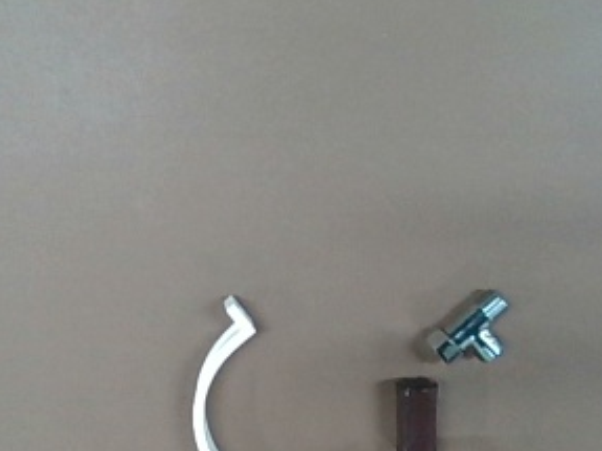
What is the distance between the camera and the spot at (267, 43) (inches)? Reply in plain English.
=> In this image, the depth of the spot at (267, 43) is roughly 22.0 inches.
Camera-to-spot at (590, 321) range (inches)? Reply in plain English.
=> The camera depth at the spot at (590, 321) is 23.3 inches.
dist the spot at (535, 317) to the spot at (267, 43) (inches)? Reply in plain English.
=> The real-world distance between the spot at (535, 317) and the spot at (267, 43) is approximately 10.5 inches.
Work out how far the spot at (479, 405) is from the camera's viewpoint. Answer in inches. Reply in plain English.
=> The spot at (479, 405) lies at roughly 23.3 inches from the camera.
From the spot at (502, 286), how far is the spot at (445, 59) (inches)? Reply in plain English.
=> The segment joining the spot at (502, 286) and the spot at (445, 59) has a length of 6.3 inches.
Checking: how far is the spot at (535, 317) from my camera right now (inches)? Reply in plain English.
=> Relative to the camera, the spot at (535, 317) sits at a depth of 23.2 inches.
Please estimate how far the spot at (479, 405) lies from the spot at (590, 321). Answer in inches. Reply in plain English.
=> A string stretched from the spot at (479, 405) to the spot at (590, 321) would measure 3.9 inches.
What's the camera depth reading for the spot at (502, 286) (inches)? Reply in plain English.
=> The distance from the camera to the spot at (502, 286) is 23.0 inches.
